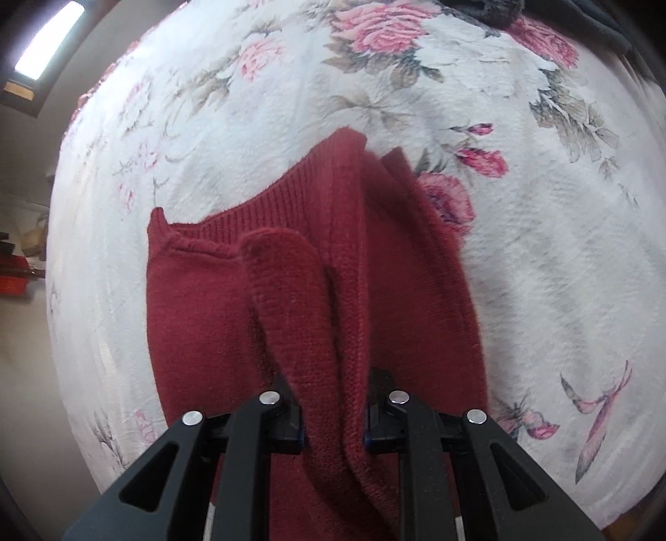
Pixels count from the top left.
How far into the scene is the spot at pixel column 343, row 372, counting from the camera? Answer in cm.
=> approximately 9.2 cm
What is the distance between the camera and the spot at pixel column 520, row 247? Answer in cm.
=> approximately 13.9 cm
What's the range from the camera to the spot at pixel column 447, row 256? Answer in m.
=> approximately 0.151 m
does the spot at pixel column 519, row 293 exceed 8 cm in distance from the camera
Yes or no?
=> yes
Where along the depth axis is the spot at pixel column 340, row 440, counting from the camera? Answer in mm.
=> approximately 80 mm
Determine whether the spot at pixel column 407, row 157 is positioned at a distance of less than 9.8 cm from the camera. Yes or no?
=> no
